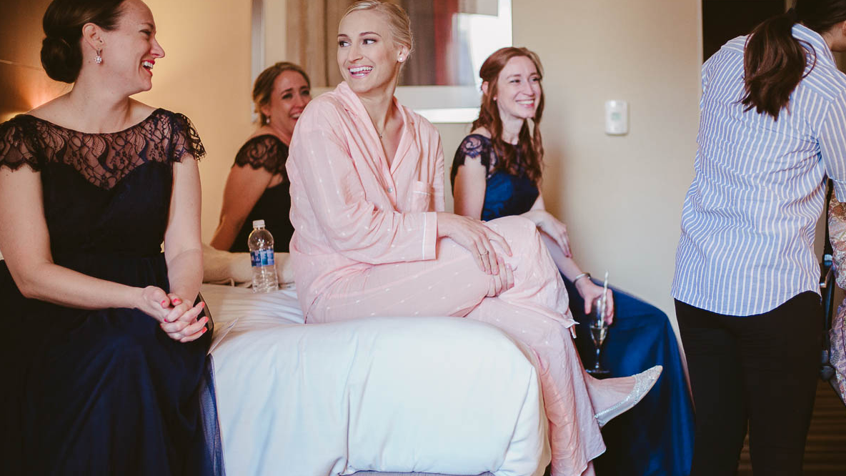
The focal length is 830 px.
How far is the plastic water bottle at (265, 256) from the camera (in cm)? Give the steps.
Endpoints: (258, 219), (266, 292)
Real span: about 21.7 cm
Apparent span = sqrt((266 - 258)^2 + (292 - 219)^2) = 73 px
Depth = focal length * real span / apparent span = 830 * 21.7 / 73 = 246.7 cm
